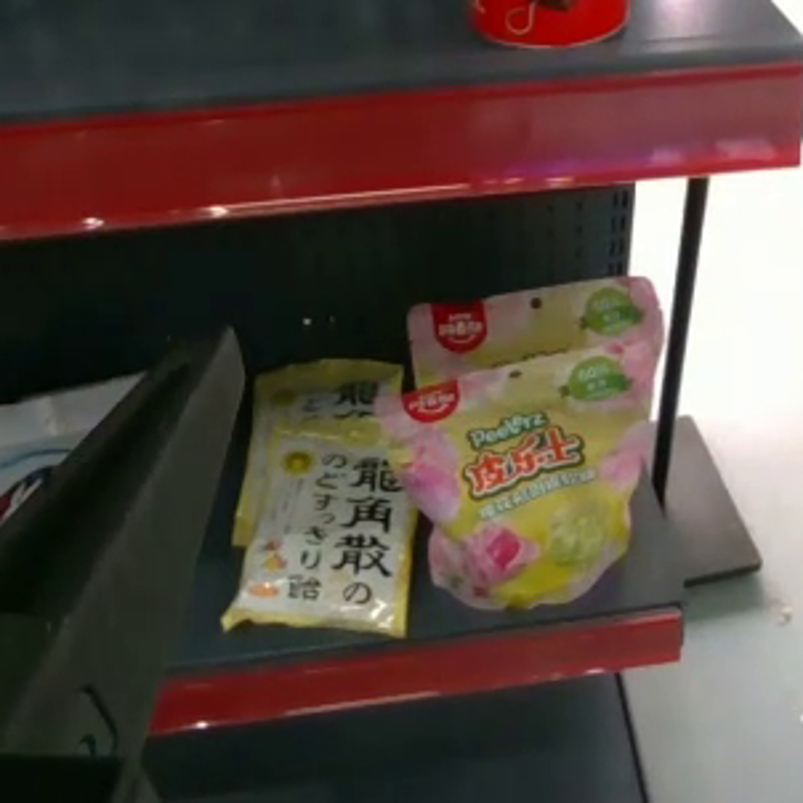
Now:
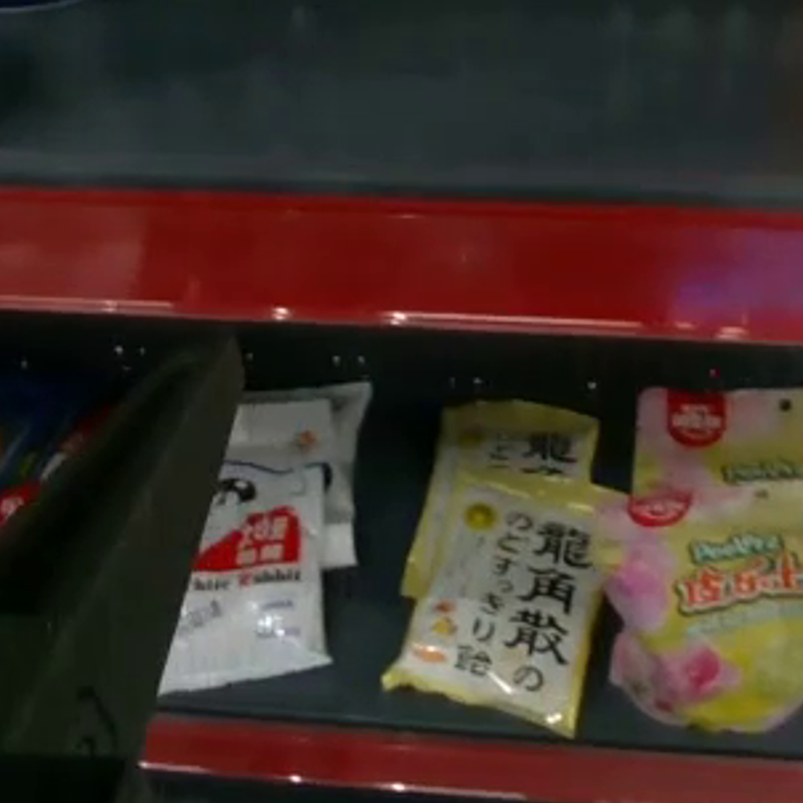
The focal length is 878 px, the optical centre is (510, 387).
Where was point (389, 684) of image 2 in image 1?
[228, 624]
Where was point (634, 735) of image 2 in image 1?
[459, 625]
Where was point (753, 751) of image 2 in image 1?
[564, 617]
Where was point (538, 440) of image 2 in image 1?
[347, 389]
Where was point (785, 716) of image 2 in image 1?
[589, 583]
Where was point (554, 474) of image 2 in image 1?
[364, 416]
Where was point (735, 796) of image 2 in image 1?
[555, 662]
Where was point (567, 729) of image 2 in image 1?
[399, 631]
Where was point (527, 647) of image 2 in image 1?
[353, 566]
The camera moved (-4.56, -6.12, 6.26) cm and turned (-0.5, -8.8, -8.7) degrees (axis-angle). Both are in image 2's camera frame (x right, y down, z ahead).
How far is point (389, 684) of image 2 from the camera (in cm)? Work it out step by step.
Match in image 1: (228, 624)
Lens distortion: small
Without the rotation = (228, 624) rotated by (0.5, 8.8, 8.7) degrees = (341, 573)
Disparity in y = 573 − 684 = -111 px
Pixels from centre = 573 − 387 = 186 px
Depth = (focal length × move down − pixels from centre × move ahead) / disparity = (878 × (-6.12) − 186 × 6.26) / (-111) = (-5373.36 − 1164.36) / (-111) = -6537.72 / (-111) = 58.9 cm
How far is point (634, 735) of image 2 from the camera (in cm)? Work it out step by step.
Match in image 1: (459, 625)
Lens distortion: small
Without the rotation = (459, 625) rotated by (0.5, 8.8, 8.7) degrees = (559, 617)
Disparity in y = 617 − 735 = -118 px
Pixels from centre = 617 − 387 = 230 px
Depth = (focal length × move down − pixels from centre × move ahead) / disparity = (878 × (-6.12) − 230 × 6.26) / (-118) = (-5373.36 − 1439.8) / (-118) = -6813.16 / (-118) = 57.7 cm
